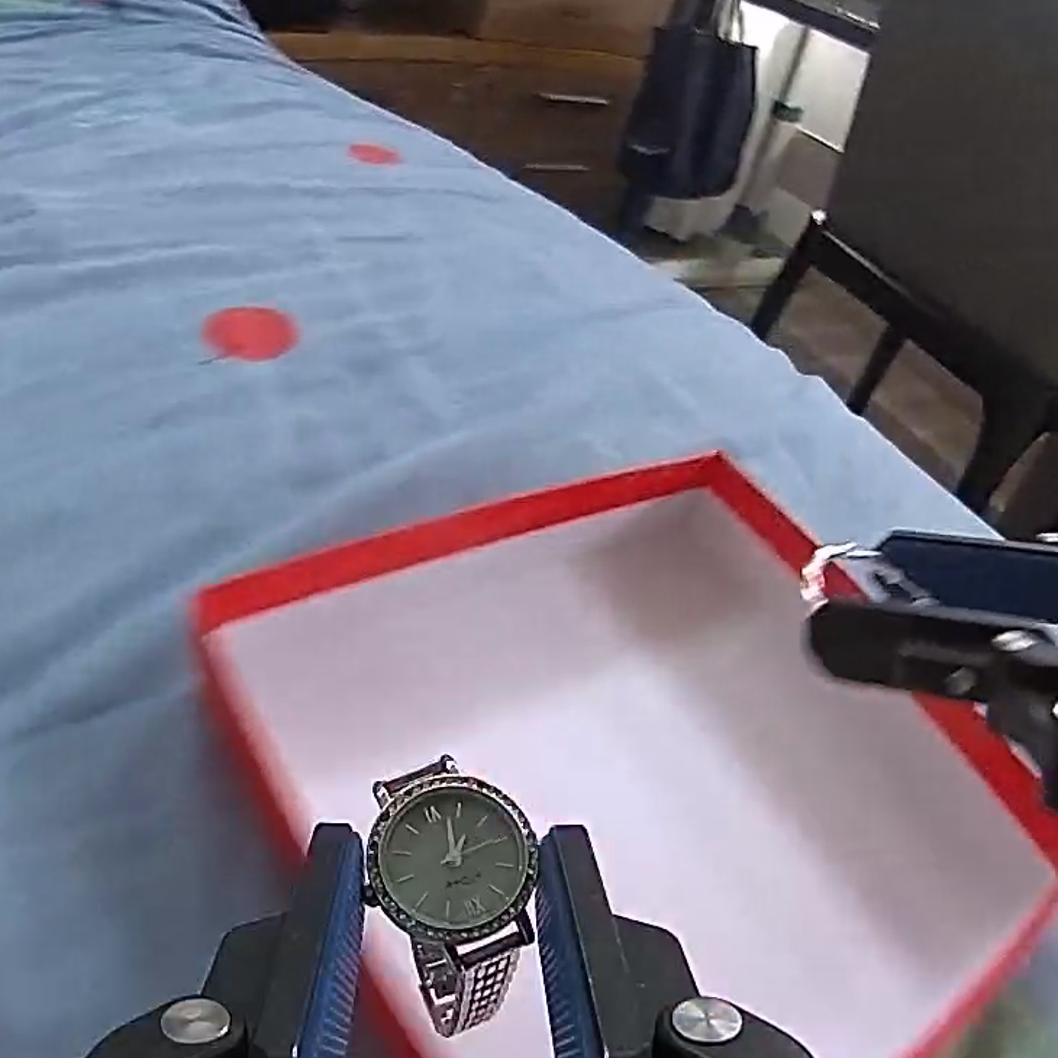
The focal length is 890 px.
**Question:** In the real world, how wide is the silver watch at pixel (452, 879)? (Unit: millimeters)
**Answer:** 22

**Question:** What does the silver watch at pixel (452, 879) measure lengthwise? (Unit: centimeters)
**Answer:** 3.2

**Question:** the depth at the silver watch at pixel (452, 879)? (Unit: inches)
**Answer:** 4.5

